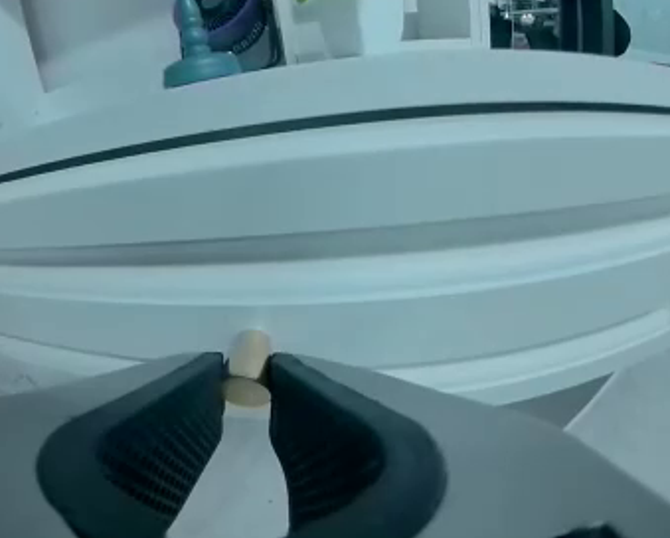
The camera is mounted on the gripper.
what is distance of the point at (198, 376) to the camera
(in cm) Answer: 8.7 cm
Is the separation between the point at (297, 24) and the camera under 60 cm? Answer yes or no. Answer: yes
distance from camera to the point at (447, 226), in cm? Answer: 11.7 cm
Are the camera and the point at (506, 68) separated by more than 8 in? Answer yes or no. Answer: no
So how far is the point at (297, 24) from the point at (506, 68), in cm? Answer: 36.9 cm
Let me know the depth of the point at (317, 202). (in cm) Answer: 10.5 cm
